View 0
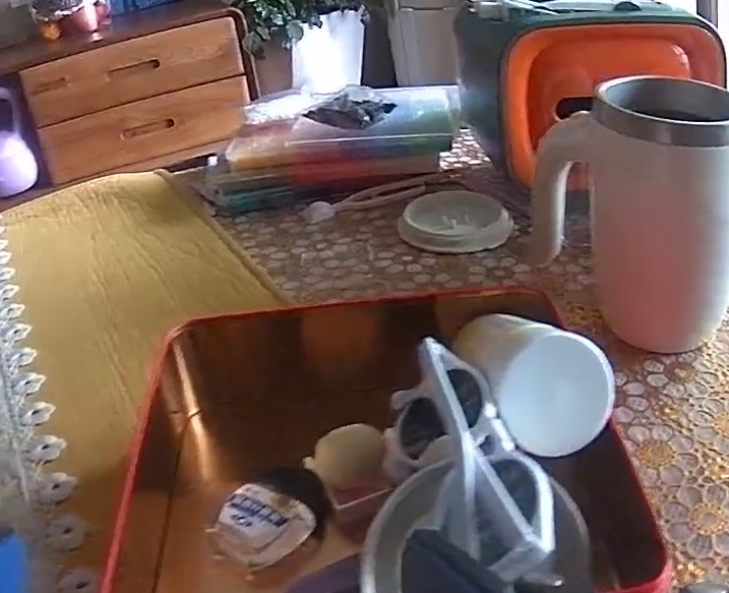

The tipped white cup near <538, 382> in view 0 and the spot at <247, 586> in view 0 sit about 5.5 in from each other.
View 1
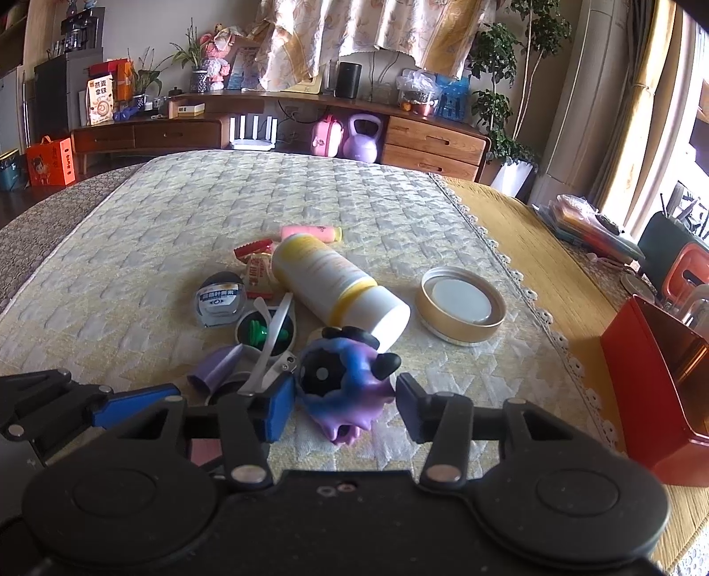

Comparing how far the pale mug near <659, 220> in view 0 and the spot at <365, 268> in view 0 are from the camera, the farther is the spot at <365, 268> in view 0.
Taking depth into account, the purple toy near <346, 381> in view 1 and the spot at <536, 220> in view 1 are 21.4 in apart.
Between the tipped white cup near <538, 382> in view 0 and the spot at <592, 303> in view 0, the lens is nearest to the tipped white cup near <538, 382> in view 0.
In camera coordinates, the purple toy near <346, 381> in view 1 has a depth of 5.2 in.
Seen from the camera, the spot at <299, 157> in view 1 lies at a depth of 21.2 in.
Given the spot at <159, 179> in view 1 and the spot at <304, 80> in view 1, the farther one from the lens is the spot at <304, 80> in view 1.
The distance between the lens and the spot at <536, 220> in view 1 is 20.3 in.
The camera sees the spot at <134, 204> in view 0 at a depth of 25.6 in.
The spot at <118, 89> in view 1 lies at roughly 55.8 in from the camera.
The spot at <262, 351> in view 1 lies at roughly 7.3 in from the camera.
